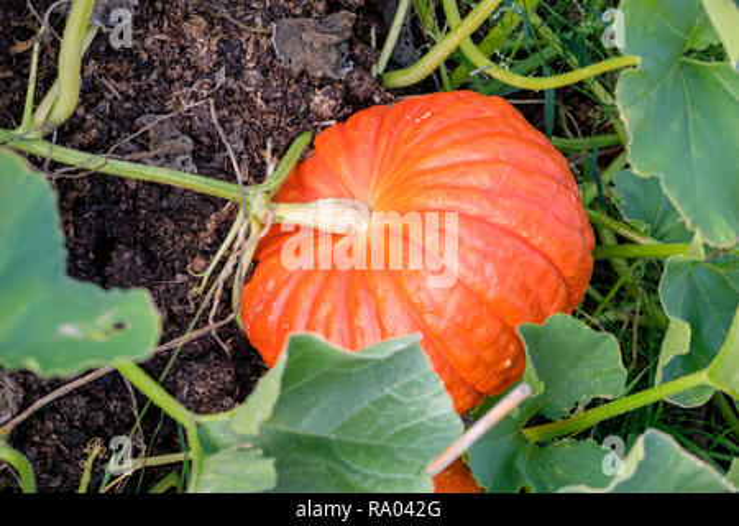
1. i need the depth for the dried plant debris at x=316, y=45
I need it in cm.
113.5
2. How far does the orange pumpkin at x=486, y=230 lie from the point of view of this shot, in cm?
101.6
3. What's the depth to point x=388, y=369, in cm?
89.4
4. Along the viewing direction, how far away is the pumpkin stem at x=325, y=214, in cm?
102.7
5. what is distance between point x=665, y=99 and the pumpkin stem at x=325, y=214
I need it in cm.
27.2
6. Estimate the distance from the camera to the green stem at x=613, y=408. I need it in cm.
103.1
